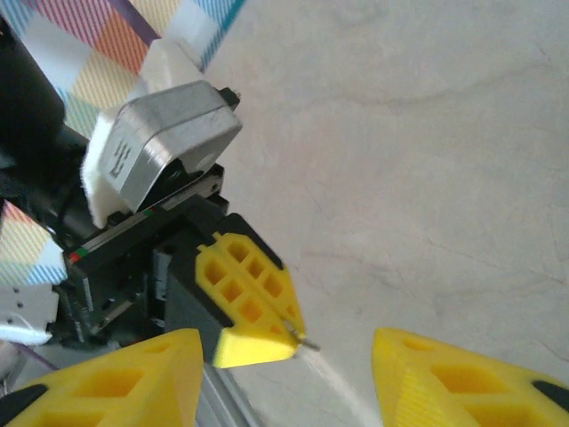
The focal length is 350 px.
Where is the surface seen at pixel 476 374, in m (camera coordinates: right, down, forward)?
(0.039, 0.032, 0.069)

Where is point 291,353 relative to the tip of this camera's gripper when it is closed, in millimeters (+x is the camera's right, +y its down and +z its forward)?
(4, 29, 69)

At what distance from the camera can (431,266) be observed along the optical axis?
0.31 meters

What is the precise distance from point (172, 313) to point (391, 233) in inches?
9.53

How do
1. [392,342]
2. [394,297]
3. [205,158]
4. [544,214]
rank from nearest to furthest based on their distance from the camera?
1. [392,342]
2. [205,158]
3. [544,214]
4. [394,297]

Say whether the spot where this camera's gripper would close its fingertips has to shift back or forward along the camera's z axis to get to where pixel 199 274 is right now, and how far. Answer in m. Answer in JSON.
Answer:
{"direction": "forward", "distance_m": 0.060}

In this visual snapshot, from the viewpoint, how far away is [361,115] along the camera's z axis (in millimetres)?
404

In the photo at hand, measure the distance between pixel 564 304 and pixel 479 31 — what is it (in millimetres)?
265

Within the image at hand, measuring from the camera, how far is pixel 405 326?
30.9 cm

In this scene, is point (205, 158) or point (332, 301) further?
point (332, 301)

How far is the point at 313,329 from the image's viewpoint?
0.36 meters

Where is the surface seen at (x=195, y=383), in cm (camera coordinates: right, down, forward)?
(-2.1, 4.3, 8.8)

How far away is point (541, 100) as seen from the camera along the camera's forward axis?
0.29 metres

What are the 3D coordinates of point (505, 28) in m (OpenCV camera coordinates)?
(0.214, -0.177, 0.329)

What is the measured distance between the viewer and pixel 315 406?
33.8 centimetres

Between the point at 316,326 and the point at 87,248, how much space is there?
0.27 meters

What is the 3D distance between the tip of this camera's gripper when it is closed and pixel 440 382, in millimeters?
41

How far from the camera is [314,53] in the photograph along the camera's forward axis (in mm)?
485

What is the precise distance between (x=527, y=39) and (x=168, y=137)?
35.6 cm

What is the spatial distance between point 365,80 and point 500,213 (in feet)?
0.72

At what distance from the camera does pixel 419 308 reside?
306 millimetres

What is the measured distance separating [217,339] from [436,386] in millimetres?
106

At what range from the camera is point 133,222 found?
0.16 metres

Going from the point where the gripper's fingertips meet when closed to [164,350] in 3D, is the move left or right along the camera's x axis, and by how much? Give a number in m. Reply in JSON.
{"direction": "left", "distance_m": 0.028}

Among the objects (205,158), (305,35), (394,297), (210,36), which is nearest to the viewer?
(205,158)

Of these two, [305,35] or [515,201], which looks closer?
[515,201]
